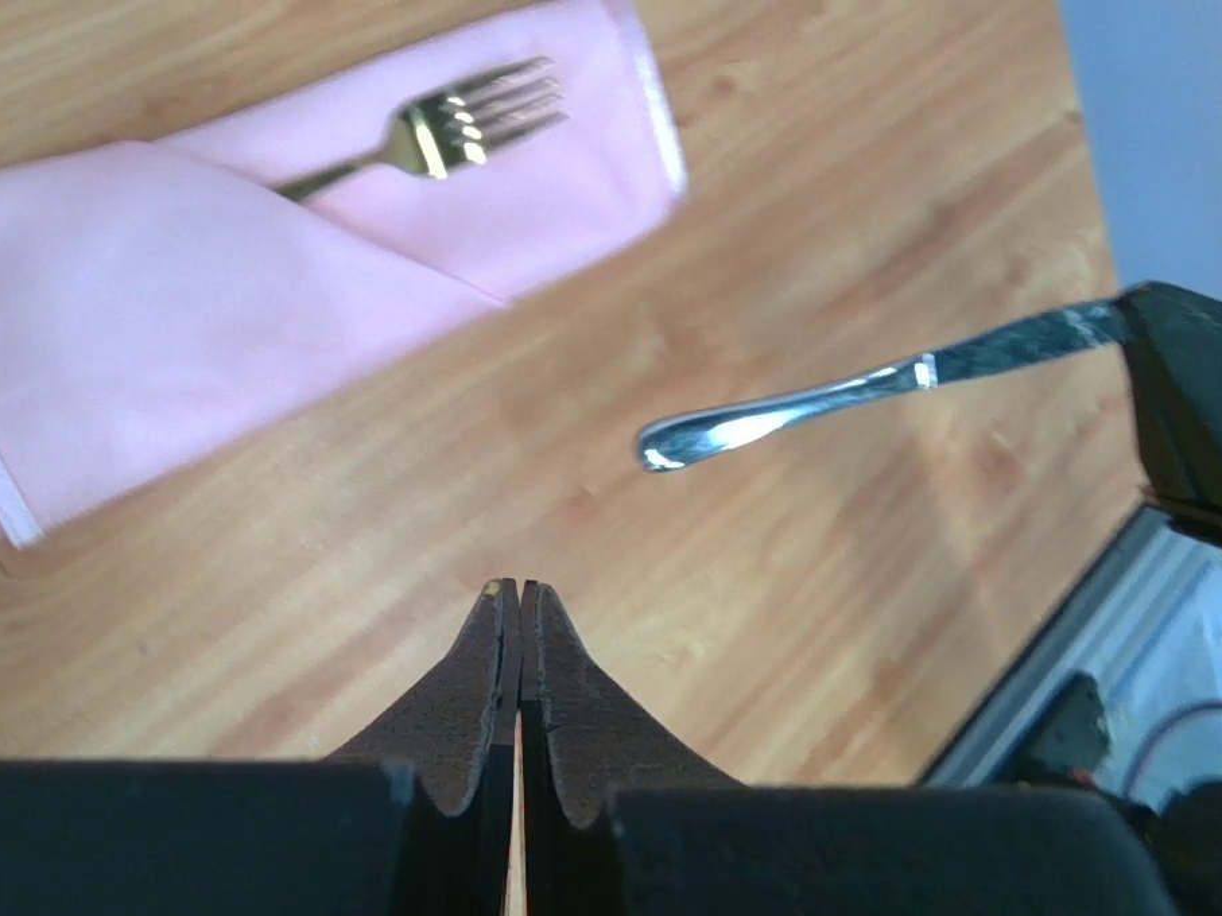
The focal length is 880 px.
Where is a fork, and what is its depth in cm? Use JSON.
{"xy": [487, 112], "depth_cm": 28.3}
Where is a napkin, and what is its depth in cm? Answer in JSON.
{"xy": [103, 305], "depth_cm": 22.5}
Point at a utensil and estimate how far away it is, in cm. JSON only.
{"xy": [1073, 328], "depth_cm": 27.4}
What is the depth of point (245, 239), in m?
0.245
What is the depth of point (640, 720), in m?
0.091
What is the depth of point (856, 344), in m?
0.420
